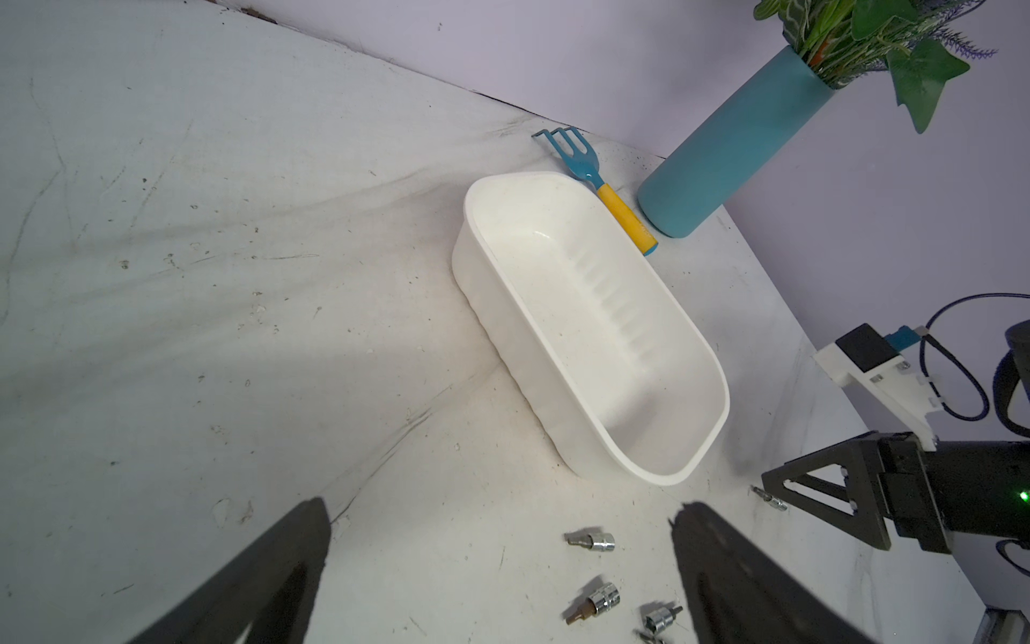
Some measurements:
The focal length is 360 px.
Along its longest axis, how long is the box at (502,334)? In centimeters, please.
24.4
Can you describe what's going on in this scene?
An empty white plastic tub sits on a pale, marble-look surface, with a small fork and a vase of greenery behind it. Several small metal bits with shiny sockets lie scattered in front of it. A black robotic gripper reaches in from the right, and the blurry dark fingers of another gripper show at the bottom.
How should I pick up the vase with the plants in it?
Grip it firmly around its body and keep it upright so the plants don't fall out.
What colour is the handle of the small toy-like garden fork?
Yellow, with a blue end.
